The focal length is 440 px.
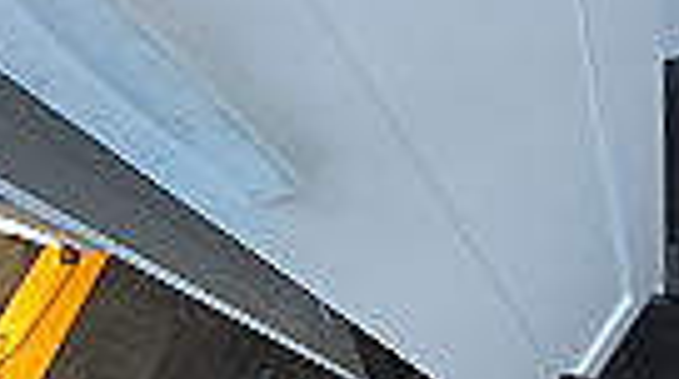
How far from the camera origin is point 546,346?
1.961 ft

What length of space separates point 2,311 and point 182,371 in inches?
52.22

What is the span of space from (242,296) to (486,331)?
38.7 centimetres

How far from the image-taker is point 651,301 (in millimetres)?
839

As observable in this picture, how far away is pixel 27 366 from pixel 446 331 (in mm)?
1912

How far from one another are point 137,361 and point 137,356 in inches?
0.81

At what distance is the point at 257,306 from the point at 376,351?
1.513ft

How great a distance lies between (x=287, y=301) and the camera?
85.4 cm

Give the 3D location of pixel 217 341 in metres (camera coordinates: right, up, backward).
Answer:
(-0.373, -0.466, -1.340)

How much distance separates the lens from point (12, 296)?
209.1 cm

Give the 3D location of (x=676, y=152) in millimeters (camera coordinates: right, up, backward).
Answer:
(748, 83, -953)

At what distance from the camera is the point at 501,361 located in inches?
20.84

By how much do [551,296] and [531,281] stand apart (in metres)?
0.070

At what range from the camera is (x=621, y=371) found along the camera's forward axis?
0.811 meters

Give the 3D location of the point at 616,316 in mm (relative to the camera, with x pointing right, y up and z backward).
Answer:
(474, -218, -740)

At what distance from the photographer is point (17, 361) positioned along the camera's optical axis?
5.760 feet

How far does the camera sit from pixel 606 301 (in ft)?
2.253

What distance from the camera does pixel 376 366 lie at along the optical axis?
41.24 inches
